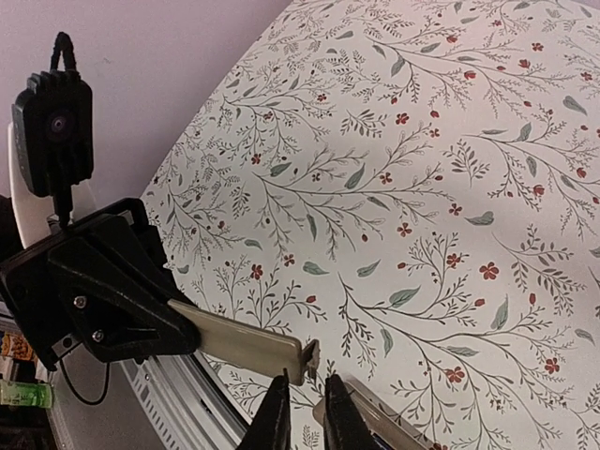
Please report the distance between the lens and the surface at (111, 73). ~47.1 cm
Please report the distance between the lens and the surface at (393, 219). ~31.4 cm
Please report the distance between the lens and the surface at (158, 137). ~59.9 cm
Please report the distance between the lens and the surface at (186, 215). ~48.4 cm
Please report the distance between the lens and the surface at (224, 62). ~61.9 cm
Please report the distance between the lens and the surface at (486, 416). ~20.6 cm
